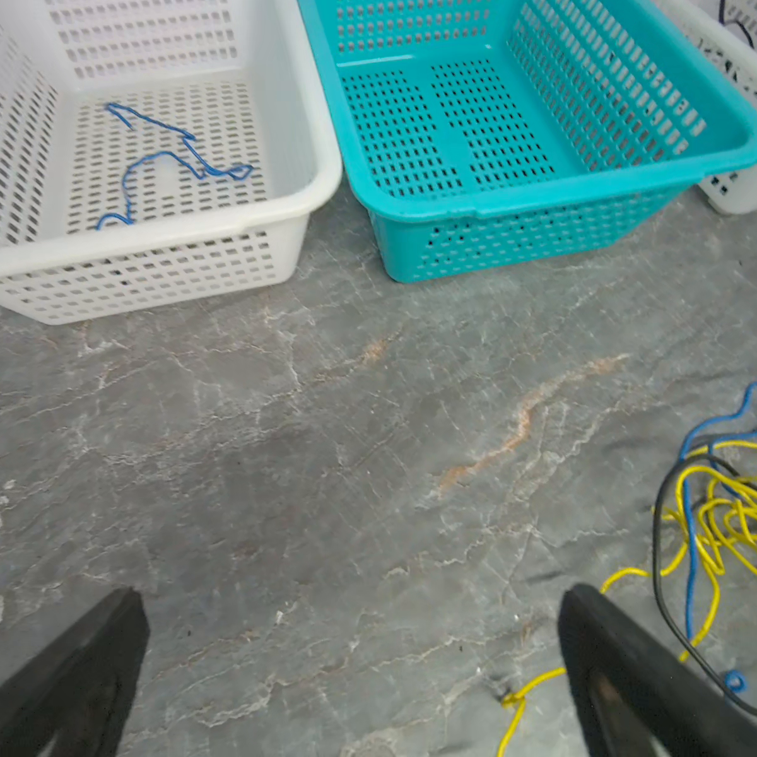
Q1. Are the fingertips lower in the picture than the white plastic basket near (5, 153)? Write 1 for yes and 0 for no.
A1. 1

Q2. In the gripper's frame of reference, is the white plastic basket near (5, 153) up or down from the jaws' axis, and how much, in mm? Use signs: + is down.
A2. -82

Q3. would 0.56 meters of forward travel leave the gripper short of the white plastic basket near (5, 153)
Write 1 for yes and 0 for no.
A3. 0

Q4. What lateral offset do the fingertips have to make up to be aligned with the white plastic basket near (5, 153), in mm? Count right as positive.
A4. -263

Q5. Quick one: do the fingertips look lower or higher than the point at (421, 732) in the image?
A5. higher

